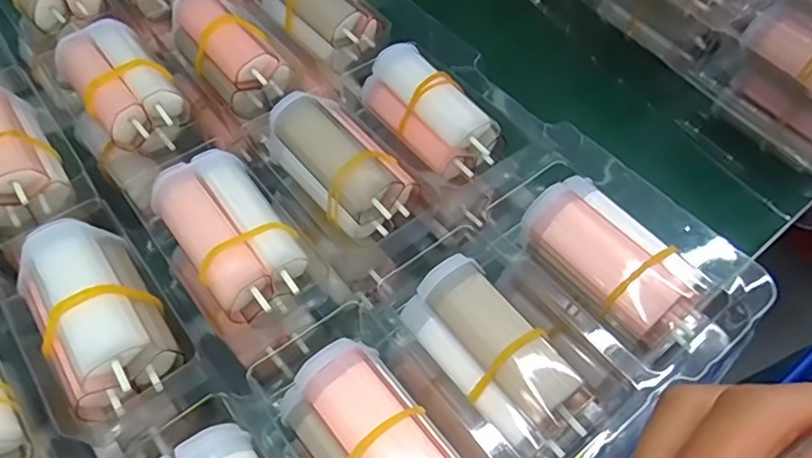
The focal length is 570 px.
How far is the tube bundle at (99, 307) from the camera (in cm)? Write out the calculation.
Opposite edges: (46, 223), (137, 392)
Real size: about 6.6 cm
Size in the image = sqrt((137 - 46)^2 + (392 - 223)^2) = 192 px
Distance from the camera = focal length * real size / size in the image = 570 * 6.6 / 192 = 19.6 cm
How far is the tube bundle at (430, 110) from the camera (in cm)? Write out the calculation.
Opposite edges: (377, 54), (490, 164)
Real size: about 6.9 cm
Size in the image = sqrt((490 - 377)^2 + (164 - 54)^2) = 158 px
Distance from the camera = focal length * real size / size in the image = 570 * 6.9 / 158 = 24.9 cm
